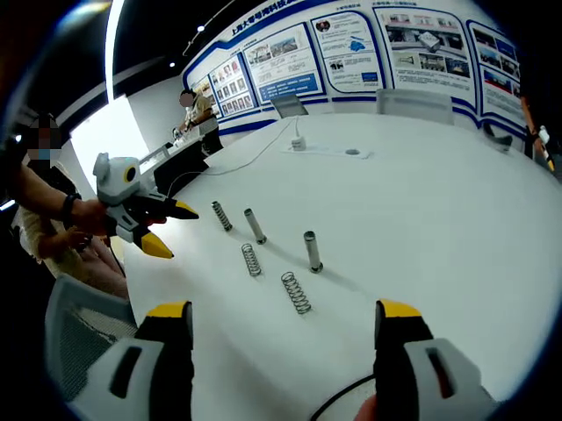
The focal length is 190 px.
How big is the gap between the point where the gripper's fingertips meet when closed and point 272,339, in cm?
7.0

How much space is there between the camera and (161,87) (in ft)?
9.32

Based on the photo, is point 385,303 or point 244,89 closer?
point 385,303

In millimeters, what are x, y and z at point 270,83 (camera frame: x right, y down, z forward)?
(-213, -1943, 2163)

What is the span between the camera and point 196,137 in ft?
6.72

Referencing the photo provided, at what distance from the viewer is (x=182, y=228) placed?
1.202ft

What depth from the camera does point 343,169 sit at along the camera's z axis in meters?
0.38

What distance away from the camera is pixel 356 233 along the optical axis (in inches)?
9.27

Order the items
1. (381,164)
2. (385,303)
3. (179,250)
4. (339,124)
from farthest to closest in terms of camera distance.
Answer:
(339,124) → (381,164) → (179,250) → (385,303)

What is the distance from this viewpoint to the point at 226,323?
0.18m

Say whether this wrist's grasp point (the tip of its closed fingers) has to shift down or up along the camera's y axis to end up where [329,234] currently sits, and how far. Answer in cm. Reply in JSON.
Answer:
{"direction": "up", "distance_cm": 3.8}

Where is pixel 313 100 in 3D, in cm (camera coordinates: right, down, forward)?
(36.3, -150.5, 200.9)

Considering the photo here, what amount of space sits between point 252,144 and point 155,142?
4108mm

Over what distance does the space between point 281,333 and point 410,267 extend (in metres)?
0.16

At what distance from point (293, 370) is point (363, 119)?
90.6 centimetres

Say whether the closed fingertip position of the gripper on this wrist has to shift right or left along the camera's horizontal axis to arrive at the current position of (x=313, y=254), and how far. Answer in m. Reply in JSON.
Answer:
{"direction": "right", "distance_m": 0.027}

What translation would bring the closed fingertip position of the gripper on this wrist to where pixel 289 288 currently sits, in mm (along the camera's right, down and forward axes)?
(1, 17, 66)

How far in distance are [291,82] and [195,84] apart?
8.797 feet

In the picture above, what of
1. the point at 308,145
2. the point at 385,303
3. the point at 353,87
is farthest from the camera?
the point at 353,87

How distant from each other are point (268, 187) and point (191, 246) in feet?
0.66

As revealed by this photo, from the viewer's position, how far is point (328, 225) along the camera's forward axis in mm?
262

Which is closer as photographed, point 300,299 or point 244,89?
point 300,299

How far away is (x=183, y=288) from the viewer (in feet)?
0.76

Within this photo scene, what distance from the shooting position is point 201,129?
6.573 feet

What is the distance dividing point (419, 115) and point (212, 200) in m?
0.98

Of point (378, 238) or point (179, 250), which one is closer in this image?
point (378, 238)

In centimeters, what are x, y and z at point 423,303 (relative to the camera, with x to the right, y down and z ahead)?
(14.3, 8.8, 13.5)
